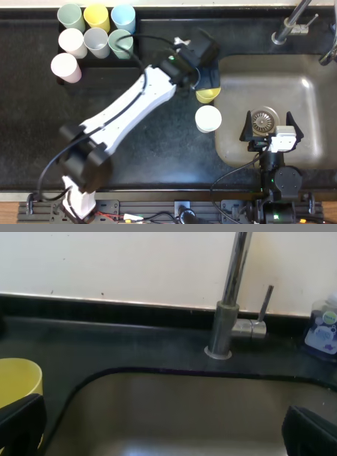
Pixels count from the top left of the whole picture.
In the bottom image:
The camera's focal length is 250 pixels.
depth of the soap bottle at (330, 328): 16.9 inches.
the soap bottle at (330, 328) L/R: Right.
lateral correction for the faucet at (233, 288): Right.
